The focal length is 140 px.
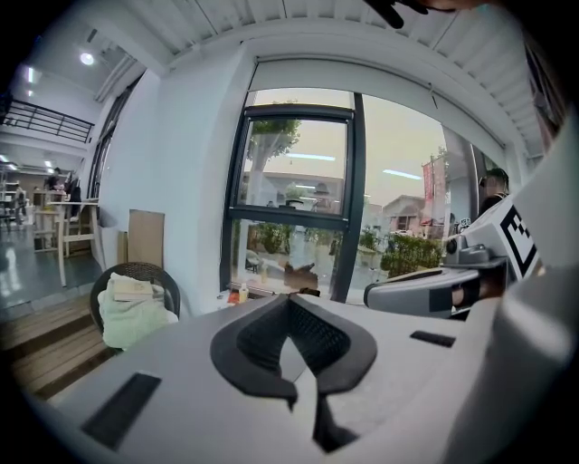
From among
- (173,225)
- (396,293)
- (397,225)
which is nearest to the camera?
(396,293)

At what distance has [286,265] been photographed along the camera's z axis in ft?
3.537

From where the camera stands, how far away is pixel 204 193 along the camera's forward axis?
74.2 cm

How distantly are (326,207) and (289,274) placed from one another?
596 mm

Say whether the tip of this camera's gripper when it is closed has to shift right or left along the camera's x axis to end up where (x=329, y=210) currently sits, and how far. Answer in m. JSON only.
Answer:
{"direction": "right", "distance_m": 0.288}

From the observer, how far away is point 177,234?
75.5 cm

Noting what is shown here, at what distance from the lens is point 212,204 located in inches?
32.76

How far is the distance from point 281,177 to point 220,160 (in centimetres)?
45.3

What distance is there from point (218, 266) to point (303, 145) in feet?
3.719

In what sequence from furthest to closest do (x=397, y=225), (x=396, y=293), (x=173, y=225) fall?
(x=397, y=225) > (x=173, y=225) > (x=396, y=293)

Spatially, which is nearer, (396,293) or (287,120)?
(396,293)

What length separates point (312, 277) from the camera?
104.7 cm

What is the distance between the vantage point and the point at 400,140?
82.9 cm

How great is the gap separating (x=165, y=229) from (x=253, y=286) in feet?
2.726

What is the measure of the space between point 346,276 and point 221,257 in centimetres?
93.5

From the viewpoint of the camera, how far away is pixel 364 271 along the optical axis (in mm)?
966

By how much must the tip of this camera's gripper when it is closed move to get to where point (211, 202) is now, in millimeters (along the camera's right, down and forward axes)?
(-510, -217, 711)

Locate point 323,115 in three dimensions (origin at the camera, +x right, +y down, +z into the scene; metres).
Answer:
(0.268, -0.846, 0.846)

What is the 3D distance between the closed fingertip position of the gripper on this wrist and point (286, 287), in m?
1.070

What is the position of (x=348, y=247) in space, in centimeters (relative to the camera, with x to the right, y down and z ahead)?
(41.2, 13.7, 87.4)

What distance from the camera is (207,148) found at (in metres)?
0.689

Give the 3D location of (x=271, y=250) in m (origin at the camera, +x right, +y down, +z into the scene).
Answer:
(-0.129, 0.185, 1.086)

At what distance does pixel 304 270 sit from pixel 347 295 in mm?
417

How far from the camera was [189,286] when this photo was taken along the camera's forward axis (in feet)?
2.474

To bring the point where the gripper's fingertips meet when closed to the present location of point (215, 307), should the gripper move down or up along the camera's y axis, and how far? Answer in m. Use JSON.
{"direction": "down", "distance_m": 0.512}

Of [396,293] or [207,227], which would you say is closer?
[396,293]
